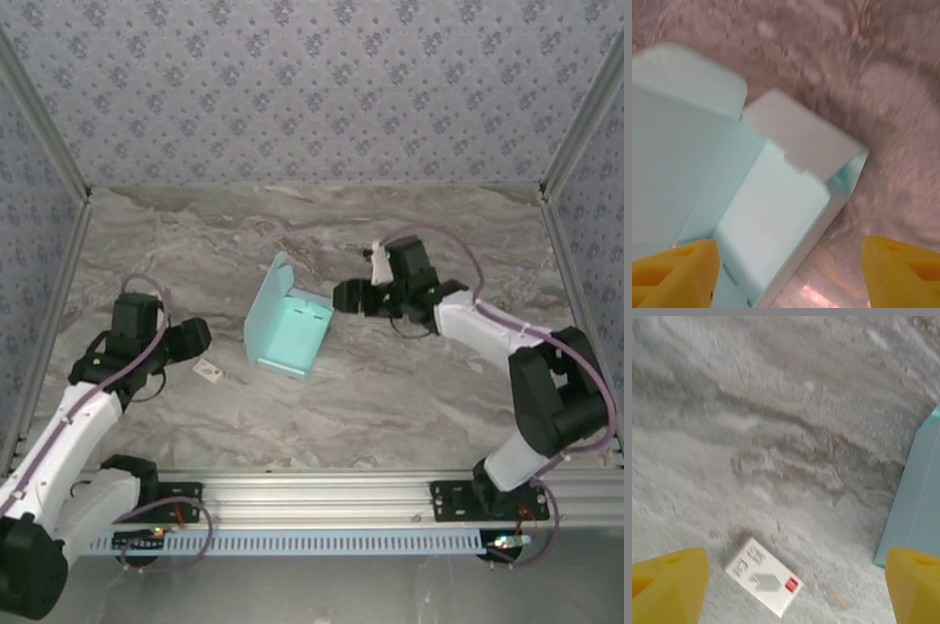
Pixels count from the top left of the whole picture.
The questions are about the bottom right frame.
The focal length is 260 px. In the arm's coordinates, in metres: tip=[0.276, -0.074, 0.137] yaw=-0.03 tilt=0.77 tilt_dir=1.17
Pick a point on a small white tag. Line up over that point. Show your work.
Small white tag: pixel (763, 576)
Where the gripper would land: (746, 547)
Offset right in the image ≈ 0.013 m
Offset up in the image ≈ -0.021 m
Image right, in the arm's axes = (cos(yaw), sin(yaw)) = (cos(-0.03), sin(-0.03)) = (1.000, -0.030)
Image up, in the arm's axes = (-sin(yaw), cos(yaw)) = (0.030, 1.000)
Move = offset right × image right + offset up × image up = 0.013 × (1.000, -0.030) + (-0.021) × (0.030, 1.000) = (0.012, -0.021) m
Target = tip + move = (0.276, -0.074) + (0.012, -0.021) = (0.288, -0.095) m
Distance to move = √(0.012² + (-0.021)²) = 0.024 m
Lined up before moving (within 0.02 m)? 0.024 ≥ 0.02, so no
